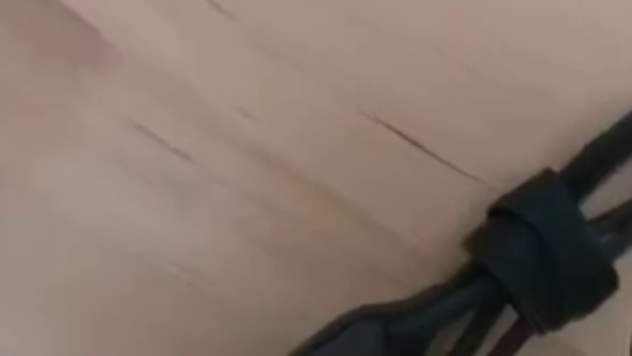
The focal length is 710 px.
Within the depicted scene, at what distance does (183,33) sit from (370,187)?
0.113ft

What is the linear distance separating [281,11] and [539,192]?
0.149 feet

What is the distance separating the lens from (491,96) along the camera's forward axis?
0.340ft

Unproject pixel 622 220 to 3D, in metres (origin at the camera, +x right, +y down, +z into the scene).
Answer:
(0.046, 0.006, 0.100)

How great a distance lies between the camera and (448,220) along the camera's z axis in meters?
0.10

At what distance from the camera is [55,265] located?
0.355ft

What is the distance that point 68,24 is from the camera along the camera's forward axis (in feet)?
0.35

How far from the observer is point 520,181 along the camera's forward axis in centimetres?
10.3

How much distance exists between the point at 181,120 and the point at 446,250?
4.3cm

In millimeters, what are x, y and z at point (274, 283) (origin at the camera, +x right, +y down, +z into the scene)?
(-6, 16, 106)

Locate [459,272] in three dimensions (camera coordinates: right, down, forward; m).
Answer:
(0.022, 0.014, 0.104)

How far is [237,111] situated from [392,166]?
0.077 feet

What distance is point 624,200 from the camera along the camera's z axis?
102mm

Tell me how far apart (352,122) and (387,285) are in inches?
0.97

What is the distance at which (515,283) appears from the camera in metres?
0.10

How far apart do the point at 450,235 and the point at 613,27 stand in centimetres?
4.0

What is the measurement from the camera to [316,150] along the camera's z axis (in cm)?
10.6

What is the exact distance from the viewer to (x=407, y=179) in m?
0.10
